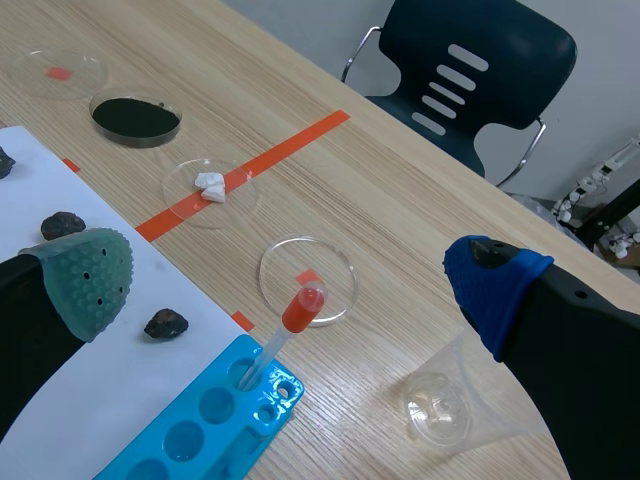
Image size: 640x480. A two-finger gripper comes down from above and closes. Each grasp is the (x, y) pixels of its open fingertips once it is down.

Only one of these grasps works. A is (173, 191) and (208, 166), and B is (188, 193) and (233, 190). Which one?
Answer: B

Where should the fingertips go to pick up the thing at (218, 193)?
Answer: [[195, 203], [225, 175]]

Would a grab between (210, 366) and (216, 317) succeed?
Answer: No

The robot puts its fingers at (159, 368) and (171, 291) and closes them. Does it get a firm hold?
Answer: Yes

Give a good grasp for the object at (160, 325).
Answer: [[161, 352], [174, 304]]

